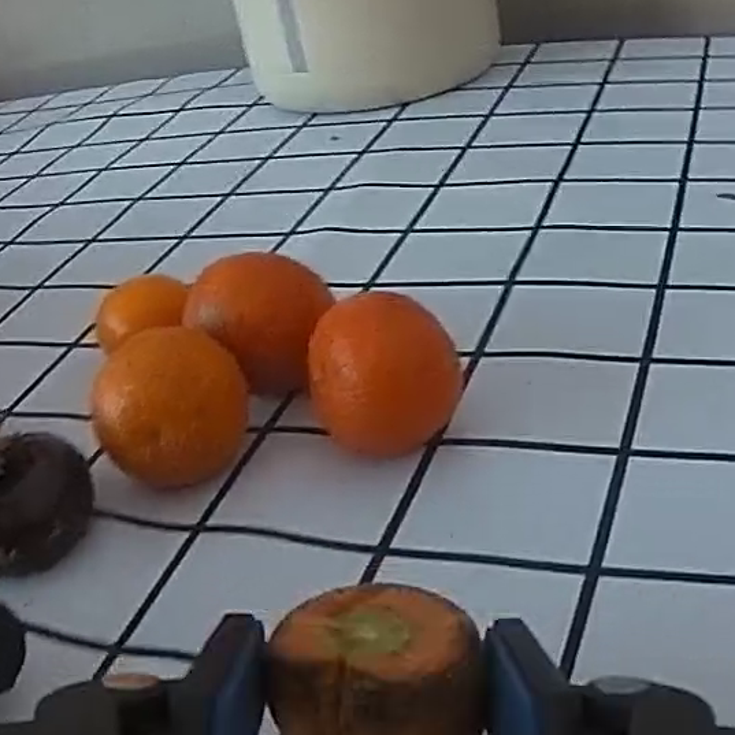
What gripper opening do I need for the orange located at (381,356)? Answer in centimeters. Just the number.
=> 3.6
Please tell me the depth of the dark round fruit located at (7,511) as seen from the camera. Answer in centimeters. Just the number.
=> 22.7
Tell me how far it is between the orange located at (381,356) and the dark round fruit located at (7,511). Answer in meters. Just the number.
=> 0.095
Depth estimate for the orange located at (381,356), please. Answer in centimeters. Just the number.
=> 23.4
